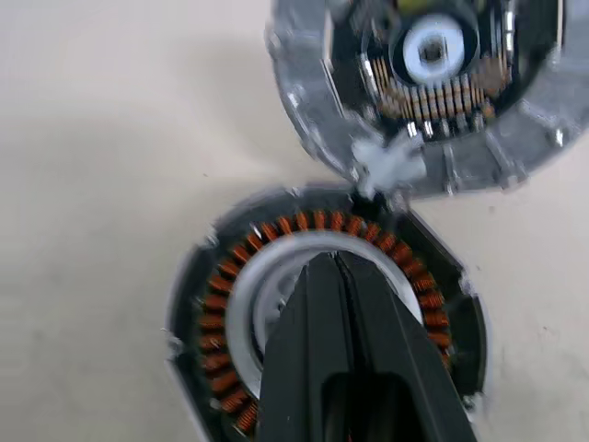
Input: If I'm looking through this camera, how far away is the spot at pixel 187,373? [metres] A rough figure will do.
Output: About 0.10 metres
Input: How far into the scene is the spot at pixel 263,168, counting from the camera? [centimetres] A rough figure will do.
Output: About 16 centimetres
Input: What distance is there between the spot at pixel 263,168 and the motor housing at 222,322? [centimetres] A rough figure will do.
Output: About 7 centimetres
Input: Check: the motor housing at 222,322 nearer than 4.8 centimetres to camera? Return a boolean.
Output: False
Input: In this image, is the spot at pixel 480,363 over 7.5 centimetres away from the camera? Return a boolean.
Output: True
